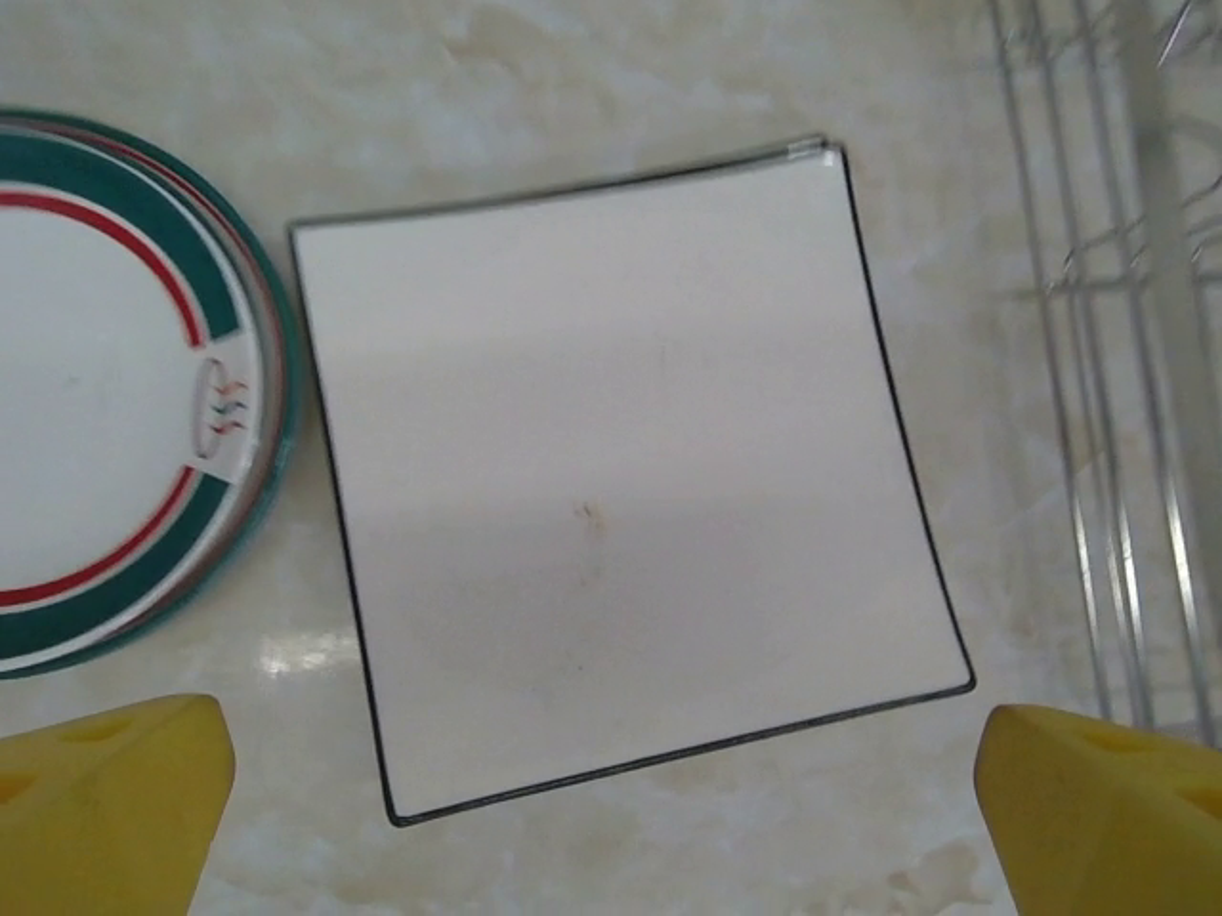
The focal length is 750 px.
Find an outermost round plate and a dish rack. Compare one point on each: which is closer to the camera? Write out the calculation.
Outermost round plate: pixel (149, 373), depth ≈ 26.3 cm
Dish rack: pixel (1110, 84), depth ≈ 34.8 cm
Comparison: 26.3 < 34.8
Closer to the camera: outermost round plate
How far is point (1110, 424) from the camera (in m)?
0.331
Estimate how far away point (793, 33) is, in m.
0.333
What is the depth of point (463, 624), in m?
0.277
